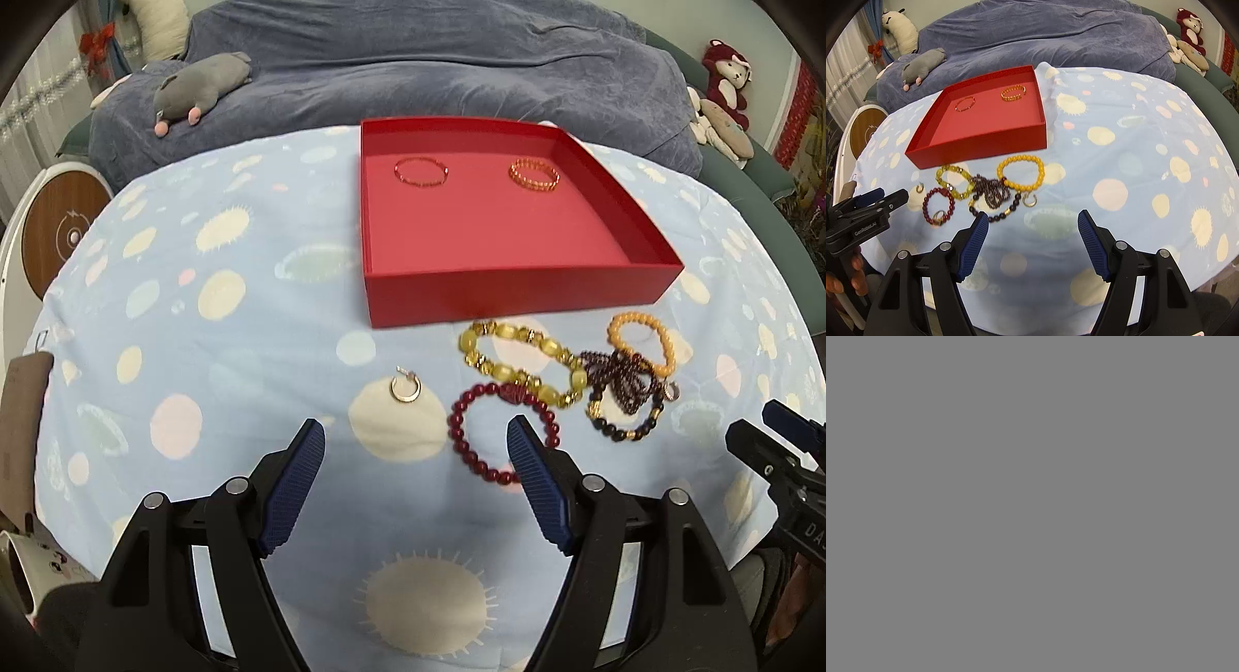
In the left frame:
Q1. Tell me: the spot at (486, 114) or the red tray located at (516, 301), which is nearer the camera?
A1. the red tray located at (516, 301)

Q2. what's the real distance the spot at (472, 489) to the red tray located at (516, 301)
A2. roughly 11.5 centimetres

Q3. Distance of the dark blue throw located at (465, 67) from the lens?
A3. roughly 76.7 centimetres

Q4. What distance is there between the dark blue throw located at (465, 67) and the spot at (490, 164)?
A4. roughly 83.1 centimetres

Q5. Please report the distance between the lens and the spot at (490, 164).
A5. roughly 31.8 centimetres

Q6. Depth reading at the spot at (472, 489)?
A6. roughly 15.1 centimetres

